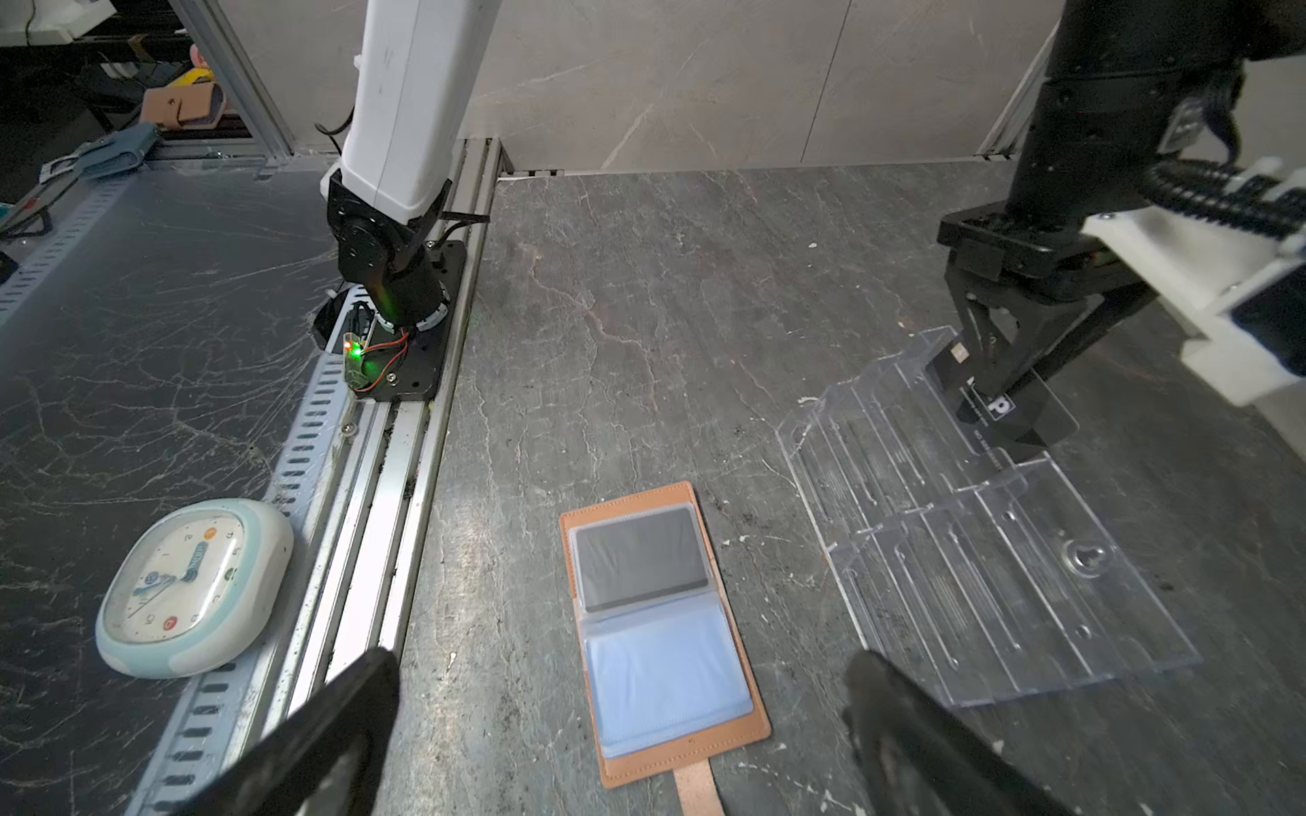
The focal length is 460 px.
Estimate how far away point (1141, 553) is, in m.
0.333
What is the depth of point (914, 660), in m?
0.297
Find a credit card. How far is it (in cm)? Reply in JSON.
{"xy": [1000, 409], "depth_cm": 28.3}
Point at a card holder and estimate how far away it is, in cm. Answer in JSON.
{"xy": [679, 746], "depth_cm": 27.1}
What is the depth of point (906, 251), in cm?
50.9
